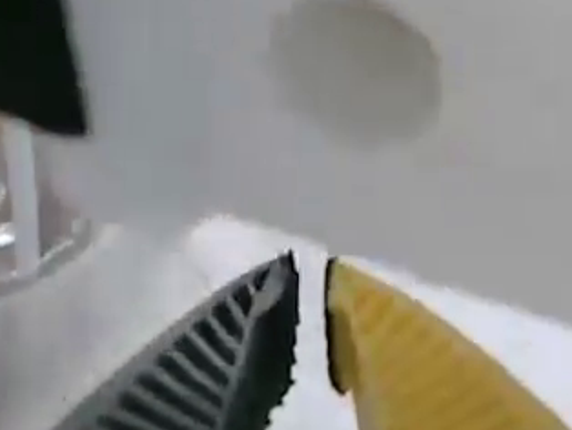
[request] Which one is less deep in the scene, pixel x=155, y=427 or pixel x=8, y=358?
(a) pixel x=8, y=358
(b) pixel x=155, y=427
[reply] (b) pixel x=155, y=427
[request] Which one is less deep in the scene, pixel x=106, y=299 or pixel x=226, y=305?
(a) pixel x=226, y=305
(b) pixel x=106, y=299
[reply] (a) pixel x=226, y=305
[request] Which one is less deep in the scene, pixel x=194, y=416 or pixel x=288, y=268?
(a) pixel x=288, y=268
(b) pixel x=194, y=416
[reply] (b) pixel x=194, y=416
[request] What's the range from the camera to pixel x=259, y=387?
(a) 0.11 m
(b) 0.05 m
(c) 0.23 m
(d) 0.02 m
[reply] (a) 0.11 m
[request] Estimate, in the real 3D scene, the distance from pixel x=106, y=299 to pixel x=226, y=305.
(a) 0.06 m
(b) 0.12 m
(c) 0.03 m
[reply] (b) 0.12 m
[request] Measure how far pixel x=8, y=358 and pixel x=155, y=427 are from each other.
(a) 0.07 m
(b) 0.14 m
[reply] (b) 0.14 m
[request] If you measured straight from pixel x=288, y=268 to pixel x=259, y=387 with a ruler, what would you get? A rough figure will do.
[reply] 0.02 m
